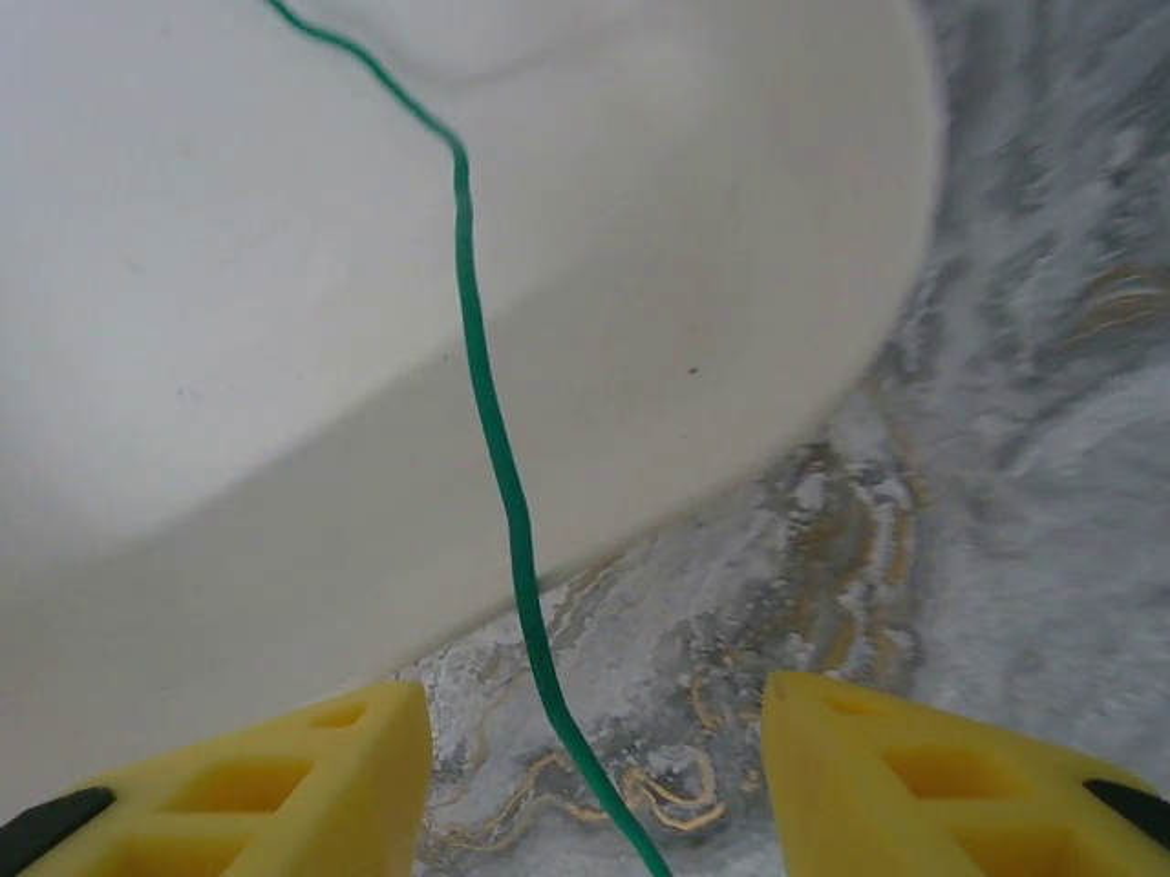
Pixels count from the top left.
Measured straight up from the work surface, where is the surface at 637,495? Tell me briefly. Relative to the work surface, the height of the surface at 637,495 is 0.0 cm.
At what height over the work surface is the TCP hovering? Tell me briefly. To bring its tips level with the work surface, the hand must descend 7.9 cm.
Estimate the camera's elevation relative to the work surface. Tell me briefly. The camera is 17.0 cm above the work surface.
